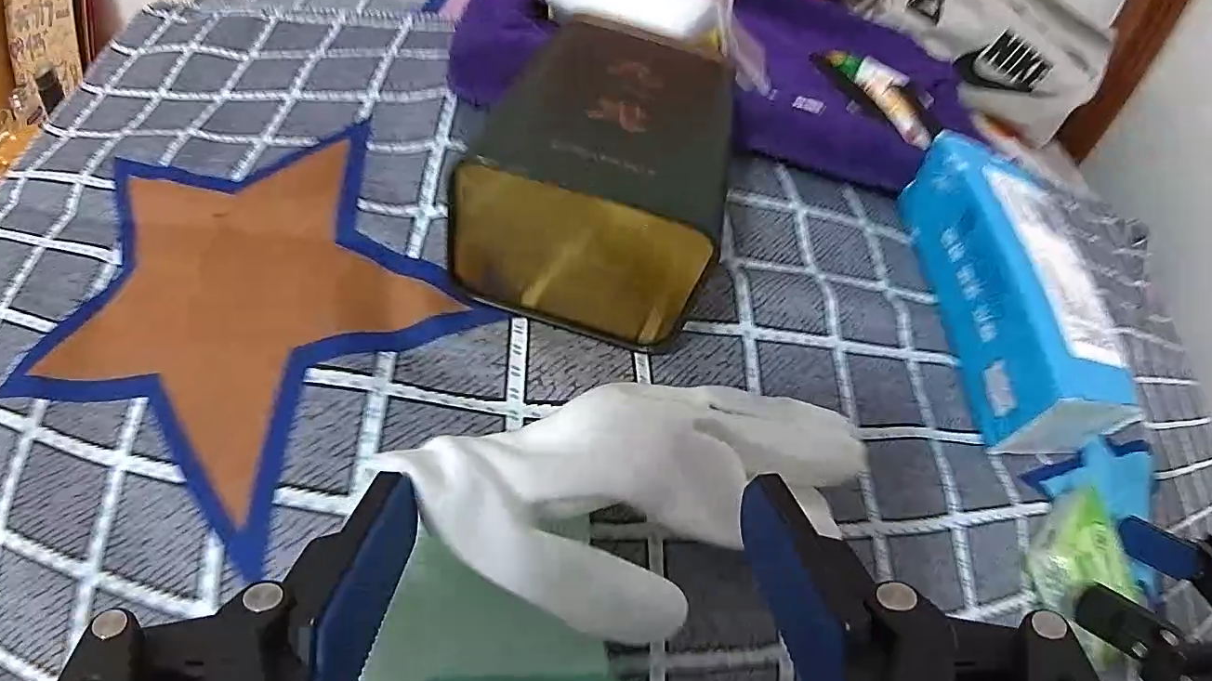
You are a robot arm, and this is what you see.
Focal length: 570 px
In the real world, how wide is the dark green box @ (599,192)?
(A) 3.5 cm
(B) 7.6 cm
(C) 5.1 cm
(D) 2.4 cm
B
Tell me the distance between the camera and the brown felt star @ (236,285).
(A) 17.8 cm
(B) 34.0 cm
A
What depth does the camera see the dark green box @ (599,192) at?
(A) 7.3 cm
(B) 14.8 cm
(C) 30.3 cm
B
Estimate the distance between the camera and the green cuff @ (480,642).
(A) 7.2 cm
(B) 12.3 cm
B
